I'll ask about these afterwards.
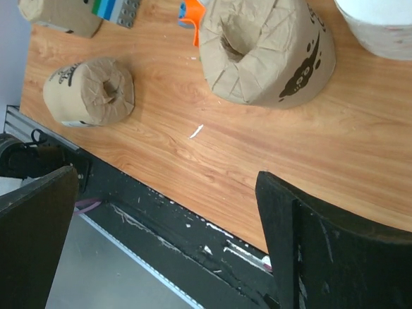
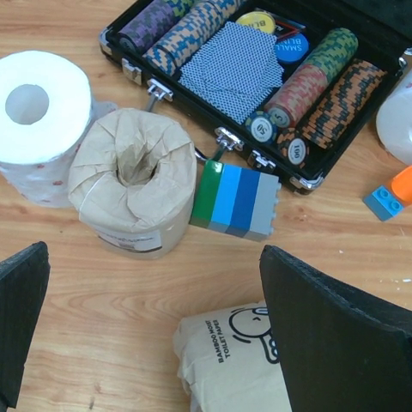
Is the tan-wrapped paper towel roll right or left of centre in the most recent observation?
left

